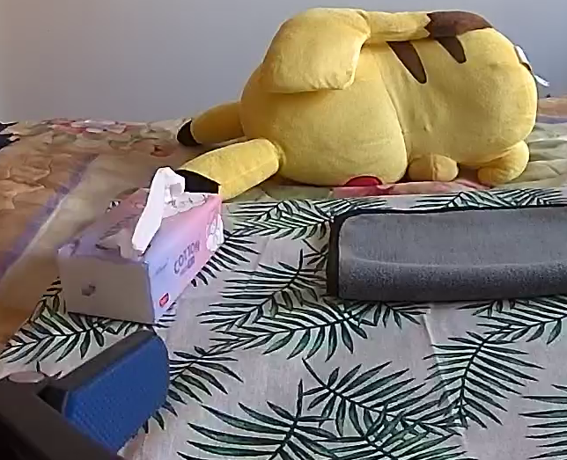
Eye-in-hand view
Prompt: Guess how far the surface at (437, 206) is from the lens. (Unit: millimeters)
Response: 674 mm

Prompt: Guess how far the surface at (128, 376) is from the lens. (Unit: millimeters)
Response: 125 mm

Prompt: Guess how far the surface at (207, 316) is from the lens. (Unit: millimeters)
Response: 509 mm

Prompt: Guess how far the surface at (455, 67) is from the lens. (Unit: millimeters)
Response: 777 mm

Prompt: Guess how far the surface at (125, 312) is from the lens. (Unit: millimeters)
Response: 500 mm

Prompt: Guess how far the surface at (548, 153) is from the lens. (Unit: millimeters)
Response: 867 mm

